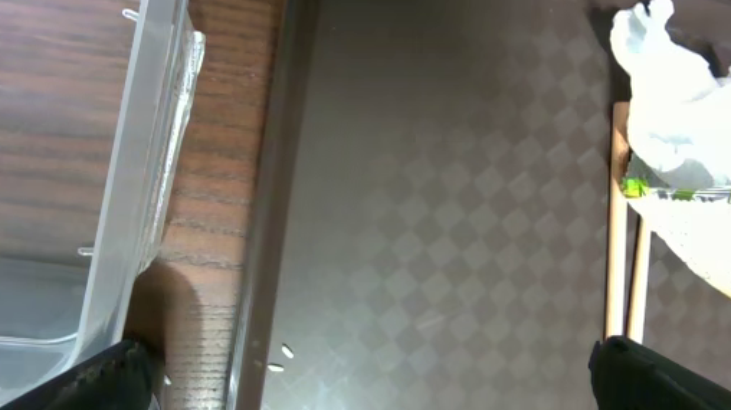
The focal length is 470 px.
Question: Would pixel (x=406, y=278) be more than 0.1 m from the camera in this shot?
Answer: yes

